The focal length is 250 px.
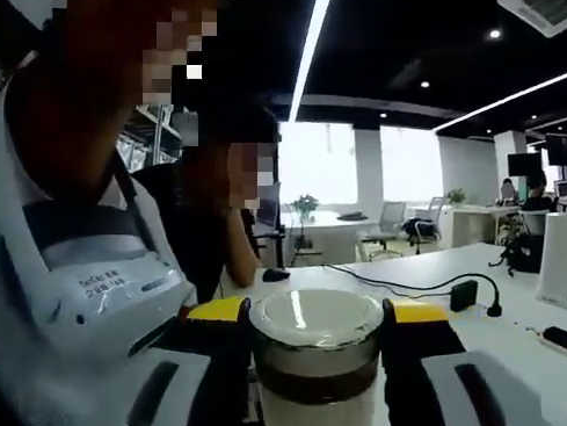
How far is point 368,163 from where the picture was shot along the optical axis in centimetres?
499.0

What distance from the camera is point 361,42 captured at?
98.23 inches

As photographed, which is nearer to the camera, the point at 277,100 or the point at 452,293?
the point at 452,293

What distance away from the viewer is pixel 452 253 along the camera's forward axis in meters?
0.888

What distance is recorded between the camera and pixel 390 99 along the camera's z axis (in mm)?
4032

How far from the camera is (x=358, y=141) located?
16.420 ft

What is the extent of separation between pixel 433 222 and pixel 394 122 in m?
3.279

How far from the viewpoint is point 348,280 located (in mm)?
751

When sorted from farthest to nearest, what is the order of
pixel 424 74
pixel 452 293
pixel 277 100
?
pixel 277 100 > pixel 424 74 > pixel 452 293

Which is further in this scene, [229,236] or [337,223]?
[337,223]

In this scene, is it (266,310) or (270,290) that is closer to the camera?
(266,310)

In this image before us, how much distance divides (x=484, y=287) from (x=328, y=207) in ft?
14.507

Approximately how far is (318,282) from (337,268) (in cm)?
15.5

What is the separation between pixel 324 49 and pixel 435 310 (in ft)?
11.640

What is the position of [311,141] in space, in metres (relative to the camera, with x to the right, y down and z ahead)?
(0.568, -1.499, 4.928)

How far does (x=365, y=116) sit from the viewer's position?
4.958m

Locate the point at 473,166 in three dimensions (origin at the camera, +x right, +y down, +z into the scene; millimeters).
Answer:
(4648, -1062, 4610)

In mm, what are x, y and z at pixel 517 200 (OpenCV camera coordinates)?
(3805, -102, 2630)

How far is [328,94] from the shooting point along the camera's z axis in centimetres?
409.8

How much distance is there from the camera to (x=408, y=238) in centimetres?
281.3

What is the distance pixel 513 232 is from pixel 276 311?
4.160 meters

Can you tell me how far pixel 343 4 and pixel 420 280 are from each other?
270.1 cm

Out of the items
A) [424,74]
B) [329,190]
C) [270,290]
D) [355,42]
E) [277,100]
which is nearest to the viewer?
[270,290]
